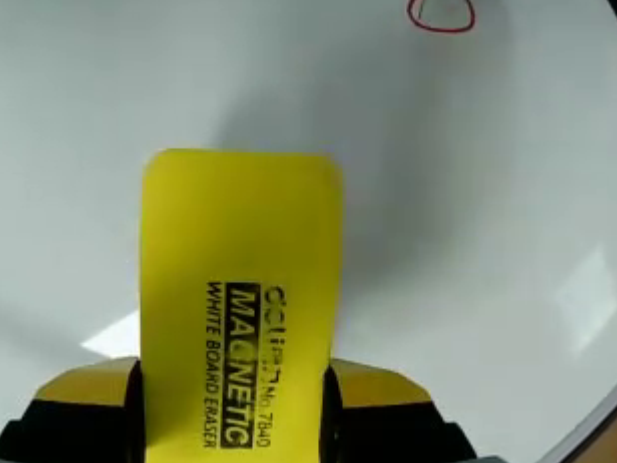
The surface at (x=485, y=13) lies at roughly 7.2 inches from the camera.
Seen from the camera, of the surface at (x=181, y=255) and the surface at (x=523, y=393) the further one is the surface at (x=523, y=393).
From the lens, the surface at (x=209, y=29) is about 6.4 inches away.
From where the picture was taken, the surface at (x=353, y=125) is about 6.9 inches away.
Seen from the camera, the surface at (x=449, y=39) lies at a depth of 7.1 inches.
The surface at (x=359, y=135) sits 6.9 inches from the camera.
